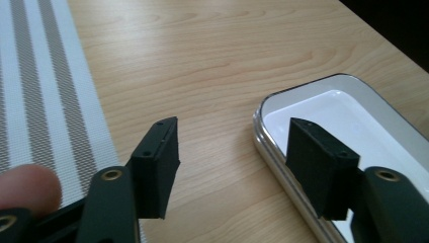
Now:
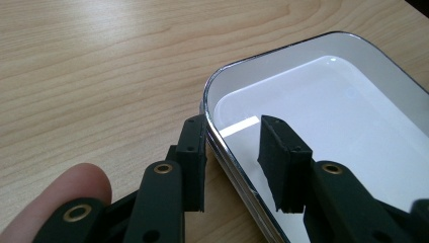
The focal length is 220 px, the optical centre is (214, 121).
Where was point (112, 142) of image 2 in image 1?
[199, 136]
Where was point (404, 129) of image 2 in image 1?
[398, 149]
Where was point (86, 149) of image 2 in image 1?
[184, 139]
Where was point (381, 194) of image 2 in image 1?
hidden
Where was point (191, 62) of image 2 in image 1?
[245, 88]
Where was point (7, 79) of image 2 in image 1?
[133, 90]
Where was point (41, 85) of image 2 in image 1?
[153, 96]
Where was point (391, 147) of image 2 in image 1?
[387, 161]
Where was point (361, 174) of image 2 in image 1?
hidden
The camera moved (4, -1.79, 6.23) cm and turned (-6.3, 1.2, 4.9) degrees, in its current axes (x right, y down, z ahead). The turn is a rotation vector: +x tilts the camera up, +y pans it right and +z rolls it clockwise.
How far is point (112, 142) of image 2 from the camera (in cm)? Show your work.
Match in image 1: (199, 136)
Lens distortion: small
Corrected for the turn = (199, 136) rotated by (6.3, -1.2, -4.9) degrees = (195, 113)
Disparity in x = 195 - 112 = 83 px
Pixels from centre = 195 - 214 = -19 px
Depth = (focal length * move right - pixels from centre * move ahead) / disparity = (220 * 4 - (-19) * 6.23) / 83 = (880 - (-118.37)) / 83 = 998.37 / 83 = 12.0 cm
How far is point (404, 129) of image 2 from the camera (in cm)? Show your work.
Match in image 1: (398, 149)
Lens distortion: small
Corrected for the turn = (398, 149) rotated by (6.3, -1.2, -4.9) degrees = (390, 109)
Disparity in y = 109 - 129 = -20 px
Pixels from centre = 109 - 121 = -12 px
Depth = (focal length * move down - pixels from centre * move ahead) / disparity = (220 * (-1.79) - (-12) * 6.23) / (-20) = (-393.8 - (-74.76)) / (-20) = -319.04 / (-20) = 16.0 cm
